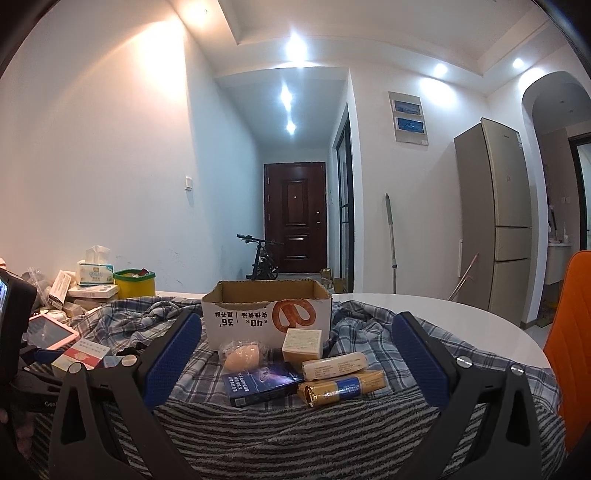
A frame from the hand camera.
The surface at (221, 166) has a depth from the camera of 2.12 meters.
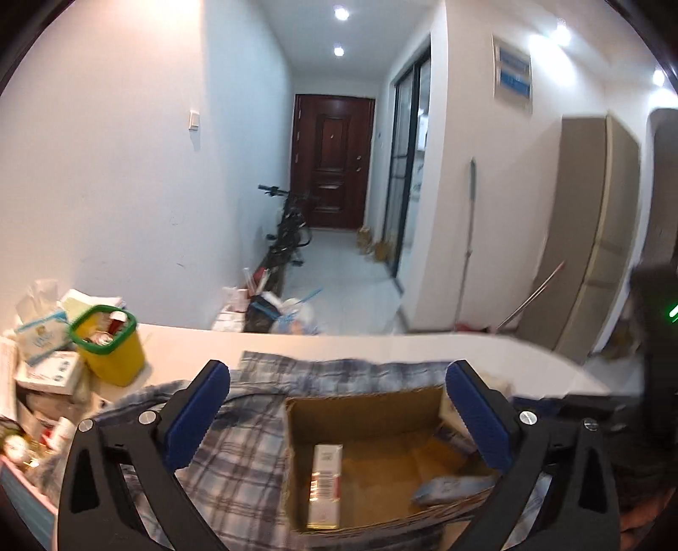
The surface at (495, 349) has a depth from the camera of 0.47 meters.
